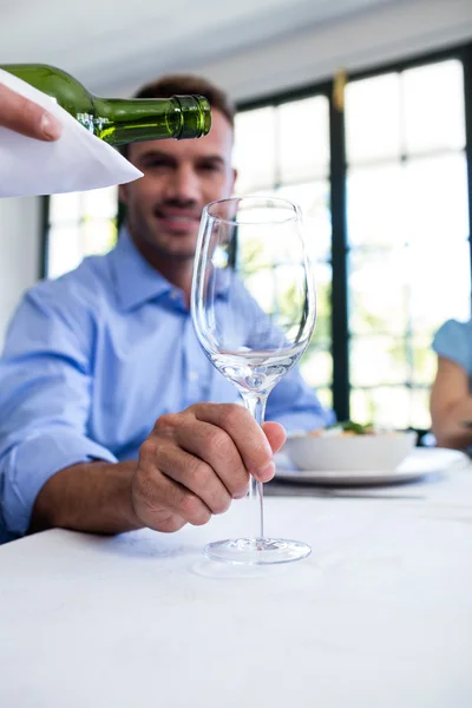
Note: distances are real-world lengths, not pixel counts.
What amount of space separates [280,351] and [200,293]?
63 millimetres

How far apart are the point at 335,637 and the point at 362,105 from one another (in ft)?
11.6

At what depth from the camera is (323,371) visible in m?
3.47

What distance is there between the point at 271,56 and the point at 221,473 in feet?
11.9

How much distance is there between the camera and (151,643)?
27cm

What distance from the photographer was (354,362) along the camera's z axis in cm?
340

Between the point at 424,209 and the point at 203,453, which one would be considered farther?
the point at 424,209

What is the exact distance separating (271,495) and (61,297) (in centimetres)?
55

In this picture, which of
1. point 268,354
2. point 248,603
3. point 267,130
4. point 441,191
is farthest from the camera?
point 267,130

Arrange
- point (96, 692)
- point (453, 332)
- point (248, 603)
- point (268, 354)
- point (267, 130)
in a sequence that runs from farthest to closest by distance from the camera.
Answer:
point (267, 130) → point (453, 332) → point (268, 354) → point (248, 603) → point (96, 692)

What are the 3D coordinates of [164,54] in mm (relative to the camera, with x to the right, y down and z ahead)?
(-410, -1717, 3729)

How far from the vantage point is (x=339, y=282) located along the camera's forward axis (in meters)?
3.36

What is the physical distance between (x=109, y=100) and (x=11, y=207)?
14.4 ft

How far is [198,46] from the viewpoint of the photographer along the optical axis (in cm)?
364

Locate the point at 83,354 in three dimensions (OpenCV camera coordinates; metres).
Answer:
(-0.24, 0.00, 1.01)

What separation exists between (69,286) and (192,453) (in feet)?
2.35

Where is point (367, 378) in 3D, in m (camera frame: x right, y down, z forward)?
(0.68, 0.13, 3.37)

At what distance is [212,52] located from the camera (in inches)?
146

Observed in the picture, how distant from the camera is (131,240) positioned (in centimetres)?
125

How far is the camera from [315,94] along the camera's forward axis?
3.52 meters

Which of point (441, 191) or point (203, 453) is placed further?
point (441, 191)

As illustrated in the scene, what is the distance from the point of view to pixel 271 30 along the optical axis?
11.4ft

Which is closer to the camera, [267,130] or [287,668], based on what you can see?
[287,668]
